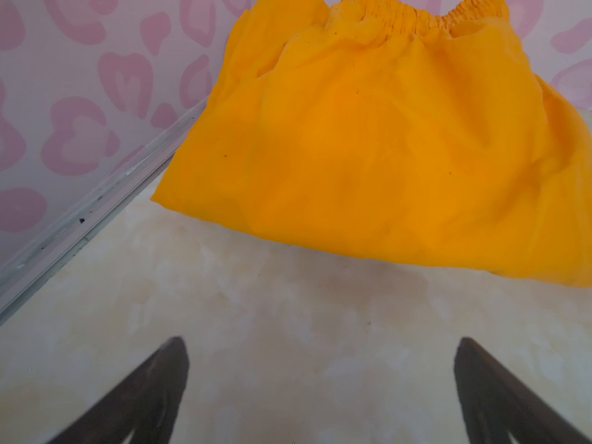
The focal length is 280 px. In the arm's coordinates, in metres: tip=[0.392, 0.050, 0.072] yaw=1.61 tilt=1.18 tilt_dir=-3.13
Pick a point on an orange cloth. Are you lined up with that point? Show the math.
Orange cloth: pixel (382, 138)
Where the gripper would land if it went straight down: (308, 389)
Offset right in the picture ≈ 0.042 m
Offset up in the picture ≈ 0.114 m
Picture right, in the arm's axes = (cos(yaw), sin(yaw)) = (cos(1.61), sin(1.61)) = (-0.039, 0.999)
Picture up, in the arm's axes = (-sin(yaw), cos(yaw)) = (-0.999, -0.039)
Move = offset right × picture right + offset up × picture up = 0.042 × (-0.039, 0.999) + 0.114 × (-0.999, -0.039) = (-0.116, 0.038) m
New position = tip + move = (0.392, 0.050) + (-0.116, 0.038) = (0.276, 0.088) m
Distance to move = √((-0.116)² + 0.038²) = 0.122 m
Lined up (within 0.02 m)? 0.122 ≥ 0.02, so no
